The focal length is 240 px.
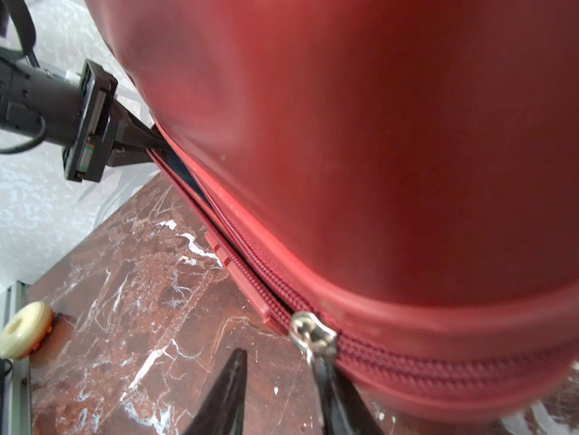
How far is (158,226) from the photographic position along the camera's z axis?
405 millimetres

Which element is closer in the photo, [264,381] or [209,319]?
[264,381]

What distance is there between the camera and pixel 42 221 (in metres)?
0.493

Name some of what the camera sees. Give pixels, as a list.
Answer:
- silver zipper slider (312, 335)

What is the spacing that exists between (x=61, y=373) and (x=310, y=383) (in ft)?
0.988

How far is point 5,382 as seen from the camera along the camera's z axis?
292 mm

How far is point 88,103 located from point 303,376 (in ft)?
0.930

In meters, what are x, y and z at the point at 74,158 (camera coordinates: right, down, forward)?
(-0.209, -0.054, 0.229)

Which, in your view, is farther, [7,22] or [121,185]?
[121,185]

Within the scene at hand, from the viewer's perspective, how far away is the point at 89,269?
1.305ft

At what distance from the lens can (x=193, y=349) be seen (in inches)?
8.94

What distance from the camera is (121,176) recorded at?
0.575 meters

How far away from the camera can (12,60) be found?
0.189 m

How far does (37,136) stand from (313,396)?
29.9 centimetres

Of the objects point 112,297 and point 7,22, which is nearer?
point 7,22

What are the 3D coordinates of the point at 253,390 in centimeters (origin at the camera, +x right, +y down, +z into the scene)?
(-2.8, 12.3, 18.4)

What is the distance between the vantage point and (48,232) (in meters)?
0.503

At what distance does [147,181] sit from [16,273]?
30.8 centimetres
